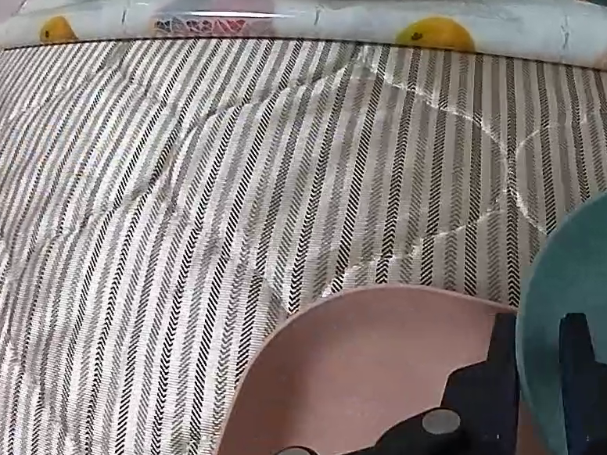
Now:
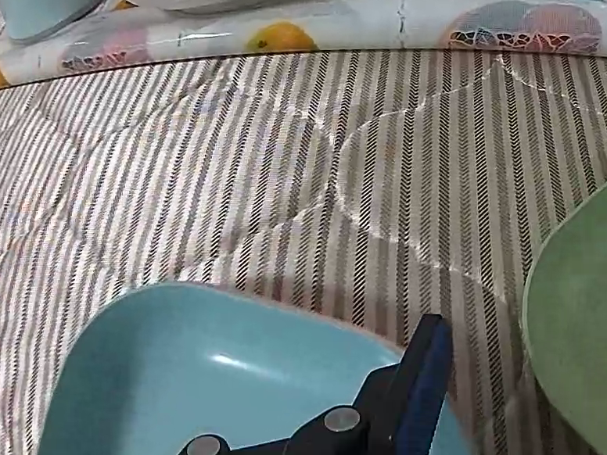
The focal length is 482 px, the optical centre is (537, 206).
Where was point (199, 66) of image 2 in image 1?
[333, 48]
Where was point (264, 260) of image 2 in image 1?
[451, 263]
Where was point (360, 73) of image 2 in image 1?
[519, 82]
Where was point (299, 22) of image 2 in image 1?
[461, 20]
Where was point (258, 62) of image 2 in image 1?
[405, 54]
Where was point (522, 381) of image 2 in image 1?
out of view
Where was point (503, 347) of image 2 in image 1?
out of view
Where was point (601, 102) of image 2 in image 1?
out of view
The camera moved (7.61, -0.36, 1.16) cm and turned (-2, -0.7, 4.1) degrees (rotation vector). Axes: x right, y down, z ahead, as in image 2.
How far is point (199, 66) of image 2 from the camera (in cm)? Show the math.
In image 1: (333, 48)
Lens distortion: too large to triangulate
Depth by eye ≈ 20.3 cm
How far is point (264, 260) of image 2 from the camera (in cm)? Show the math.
In image 1: (451, 263)
Lens distortion: too large to triangulate
Depth by eye ≈ 16.3 cm
